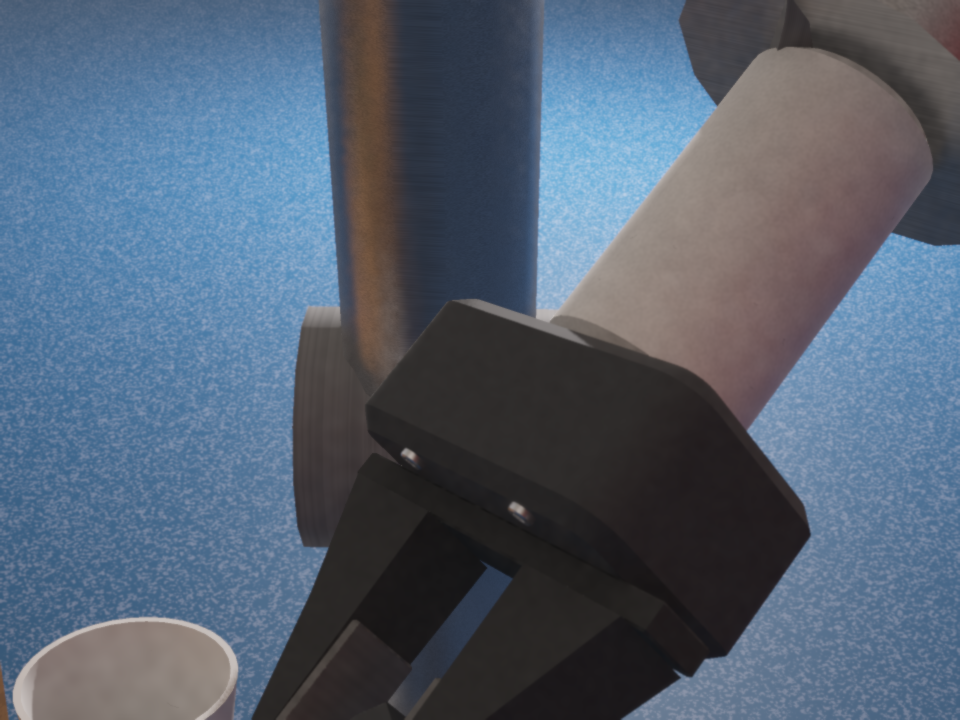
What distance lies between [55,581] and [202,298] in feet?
1.45

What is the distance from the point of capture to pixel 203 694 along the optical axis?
2.169ft

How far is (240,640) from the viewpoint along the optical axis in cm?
82.3

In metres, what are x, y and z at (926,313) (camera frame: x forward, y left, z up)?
(1.257, -0.368, 0.038)

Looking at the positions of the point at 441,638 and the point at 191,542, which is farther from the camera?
the point at 191,542

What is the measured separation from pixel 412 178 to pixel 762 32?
0.26 m

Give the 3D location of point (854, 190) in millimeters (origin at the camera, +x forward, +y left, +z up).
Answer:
(282, -69, 31)

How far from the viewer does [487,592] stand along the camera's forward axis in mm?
659

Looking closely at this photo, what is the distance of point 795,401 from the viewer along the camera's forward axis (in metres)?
1.10

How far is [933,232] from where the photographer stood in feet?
1.06

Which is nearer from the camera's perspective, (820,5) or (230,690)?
(820,5)

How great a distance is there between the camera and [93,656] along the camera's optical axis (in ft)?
2.16

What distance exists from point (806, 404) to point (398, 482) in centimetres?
83.5

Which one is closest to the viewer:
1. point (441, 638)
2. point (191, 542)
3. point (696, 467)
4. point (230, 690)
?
point (696, 467)

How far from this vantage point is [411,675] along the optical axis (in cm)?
67.2

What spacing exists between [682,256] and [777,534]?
0.05m

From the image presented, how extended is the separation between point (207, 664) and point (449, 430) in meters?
0.42

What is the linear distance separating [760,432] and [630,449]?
829 millimetres

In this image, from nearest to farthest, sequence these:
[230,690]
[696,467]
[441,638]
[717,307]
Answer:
[696,467] → [717,307] → [230,690] → [441,638]

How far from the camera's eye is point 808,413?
108.3 cm

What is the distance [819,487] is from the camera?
983mm

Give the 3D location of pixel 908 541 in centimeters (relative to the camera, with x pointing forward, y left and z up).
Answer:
(92.2, -25.9, -11.0)

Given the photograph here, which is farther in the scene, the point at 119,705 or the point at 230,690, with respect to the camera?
the point at 119,705
